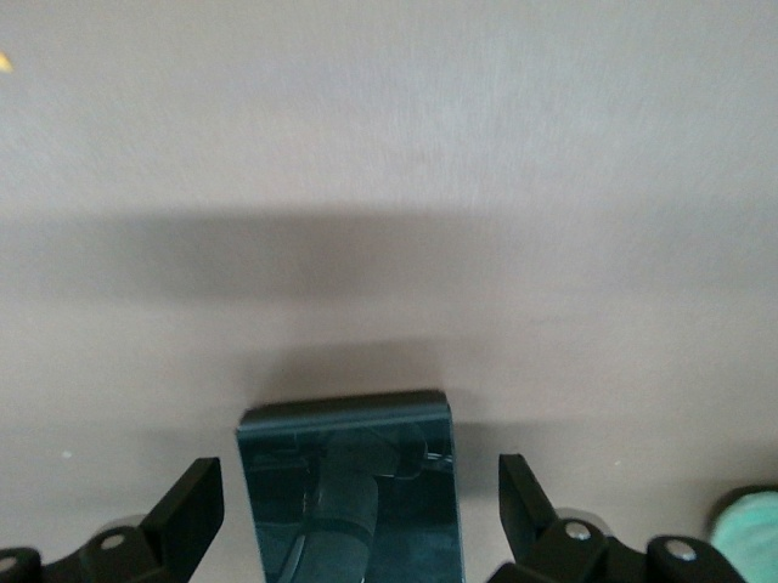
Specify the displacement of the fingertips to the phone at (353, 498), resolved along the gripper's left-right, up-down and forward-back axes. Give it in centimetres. 0.2 cm to the left; 0.5 cm down; 1.3 cm back
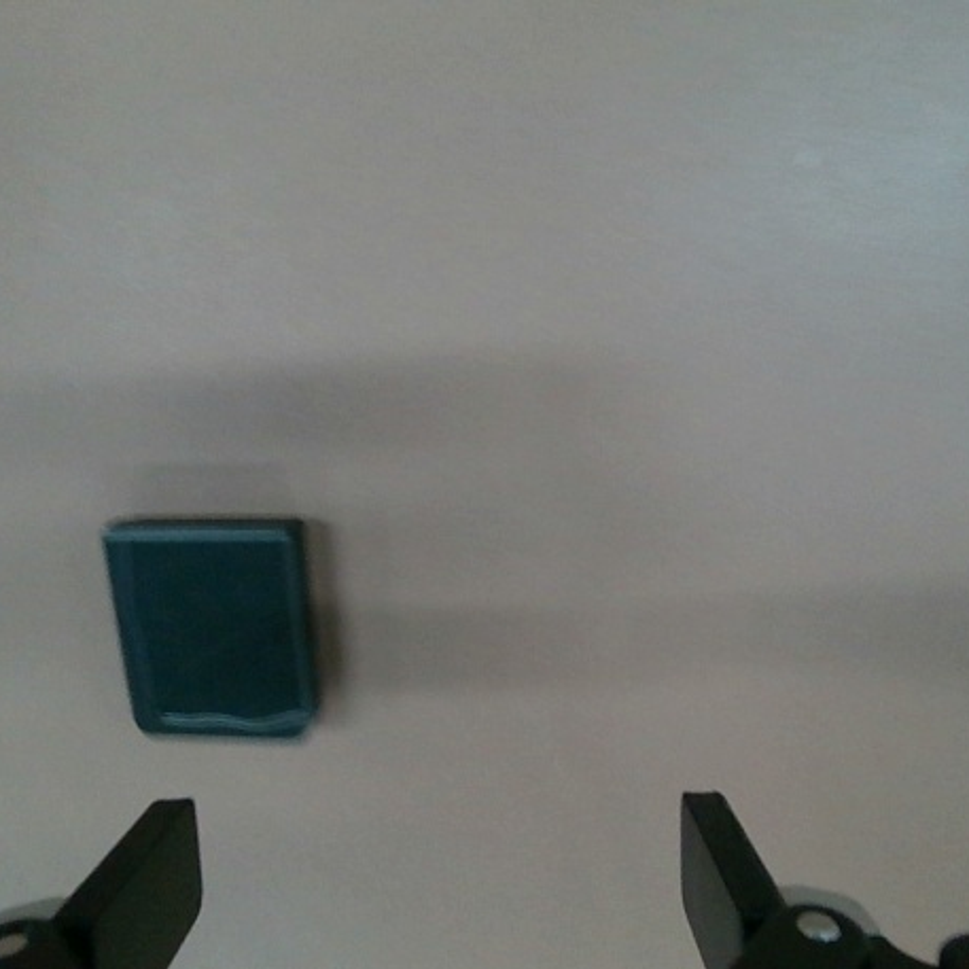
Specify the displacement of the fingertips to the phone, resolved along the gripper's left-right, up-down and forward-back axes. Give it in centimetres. 8.7 cm to the left; 0.6 cm up; 12.5 cm forward
